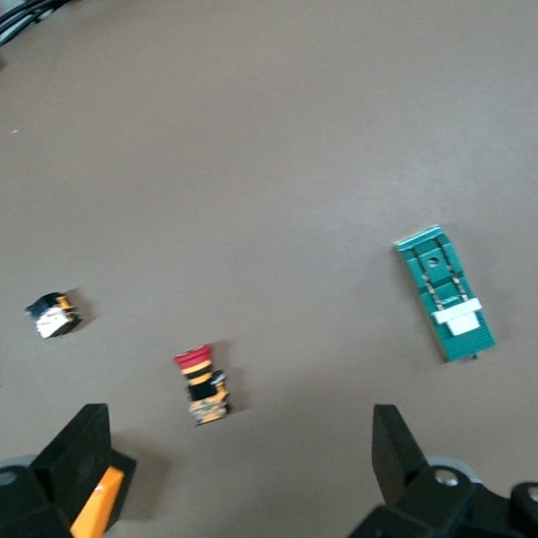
Judging by the image, how wide do you think the load switch is? [metres] A rough figure will do. Answer: 0.04 m
Tell me how long the load switch is, end to end. [metres] A rough figure will do. Answer: 0.13 m
